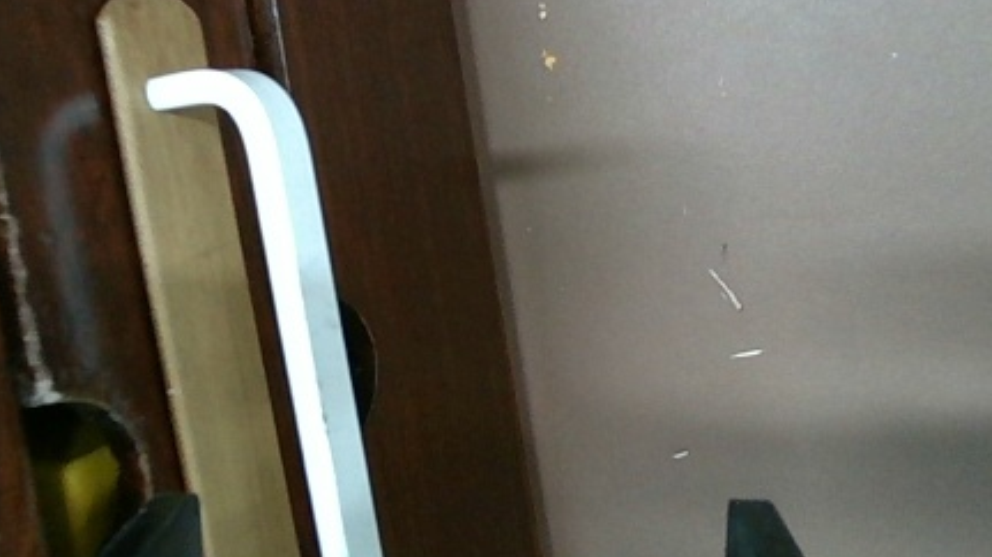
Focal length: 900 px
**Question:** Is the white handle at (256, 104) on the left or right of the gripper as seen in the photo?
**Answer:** To grasp the white handle at (256, 104), the jaws have to slide left.

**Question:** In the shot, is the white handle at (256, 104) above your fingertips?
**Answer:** Yes.

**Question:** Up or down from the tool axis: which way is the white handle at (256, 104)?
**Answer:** In the tool frame, pointing straight at the white handle at (256, 104) requires the gripper to move up.

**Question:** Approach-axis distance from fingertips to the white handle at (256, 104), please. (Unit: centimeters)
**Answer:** The approach-axis offset between the TCP and the white handle at (256, 104) is 2.9 centimeters.

